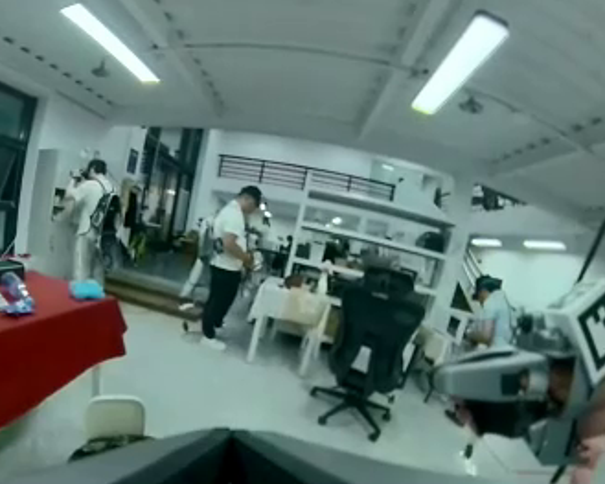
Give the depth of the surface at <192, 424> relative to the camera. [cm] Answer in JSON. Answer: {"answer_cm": 131.4}
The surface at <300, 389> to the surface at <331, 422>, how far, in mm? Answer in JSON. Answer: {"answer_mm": 461}
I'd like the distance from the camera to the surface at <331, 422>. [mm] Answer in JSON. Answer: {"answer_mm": 1768}
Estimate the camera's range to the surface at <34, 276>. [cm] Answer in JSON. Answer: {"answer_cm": 90.8}
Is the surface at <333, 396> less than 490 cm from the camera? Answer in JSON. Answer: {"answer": true}
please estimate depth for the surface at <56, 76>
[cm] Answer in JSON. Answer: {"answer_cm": 243.1}
